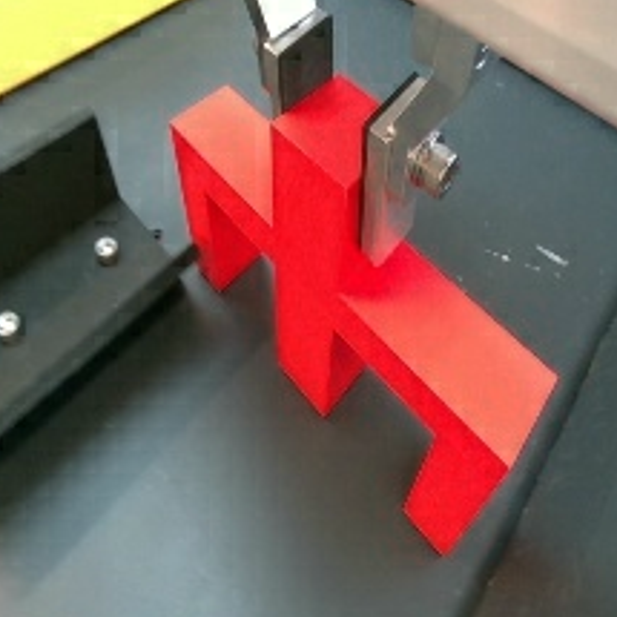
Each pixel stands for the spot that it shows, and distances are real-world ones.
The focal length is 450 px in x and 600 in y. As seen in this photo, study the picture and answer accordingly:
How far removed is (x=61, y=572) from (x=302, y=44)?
16.6 cm

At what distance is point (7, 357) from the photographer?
20.2 centimetres

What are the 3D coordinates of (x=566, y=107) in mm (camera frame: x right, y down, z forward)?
(188, -109, 316)

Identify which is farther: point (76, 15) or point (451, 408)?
point (76, 15)

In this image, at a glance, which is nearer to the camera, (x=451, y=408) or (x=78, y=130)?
(x=451, y=408)

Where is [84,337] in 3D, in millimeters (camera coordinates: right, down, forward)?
(-86, 8, 173)

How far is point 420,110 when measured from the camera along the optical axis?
11.0 centimetres

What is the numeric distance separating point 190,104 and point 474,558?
0.26 metres

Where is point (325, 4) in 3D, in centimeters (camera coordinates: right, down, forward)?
(1.5, -19.3, 37.1)

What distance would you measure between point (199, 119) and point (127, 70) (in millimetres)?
166

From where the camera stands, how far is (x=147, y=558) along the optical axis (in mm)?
173

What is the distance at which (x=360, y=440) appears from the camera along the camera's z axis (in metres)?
0.20

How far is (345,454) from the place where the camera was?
7.63 inches

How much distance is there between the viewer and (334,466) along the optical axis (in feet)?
0.63

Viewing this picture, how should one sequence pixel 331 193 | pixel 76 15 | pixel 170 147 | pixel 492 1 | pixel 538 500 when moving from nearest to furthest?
pixel 492 1 < pixel 331 193 < pixel 538 500 < pixel 170 147 < pixel 76 15

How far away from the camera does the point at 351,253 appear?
146 millimetres

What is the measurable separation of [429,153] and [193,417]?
13.5 cm

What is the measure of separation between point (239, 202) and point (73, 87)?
208 millimetres

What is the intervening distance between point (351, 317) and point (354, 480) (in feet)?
0.21

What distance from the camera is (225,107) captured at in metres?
0.19

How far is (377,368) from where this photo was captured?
0.15 m

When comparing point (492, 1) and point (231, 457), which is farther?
point (231, 457)

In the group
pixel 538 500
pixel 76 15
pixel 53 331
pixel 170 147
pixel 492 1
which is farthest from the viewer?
pixel 76 15
